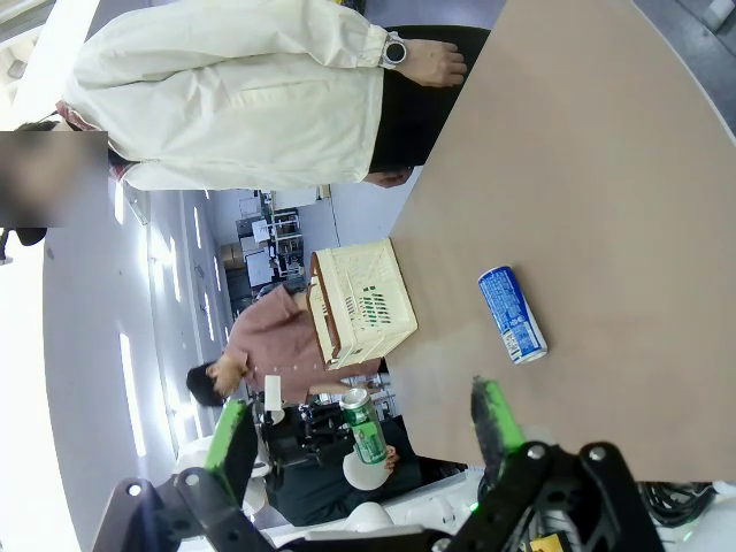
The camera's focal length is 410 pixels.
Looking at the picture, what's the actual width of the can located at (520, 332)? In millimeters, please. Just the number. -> 50
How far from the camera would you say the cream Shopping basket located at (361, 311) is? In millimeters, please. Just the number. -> 978
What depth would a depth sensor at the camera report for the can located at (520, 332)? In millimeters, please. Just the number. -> 523
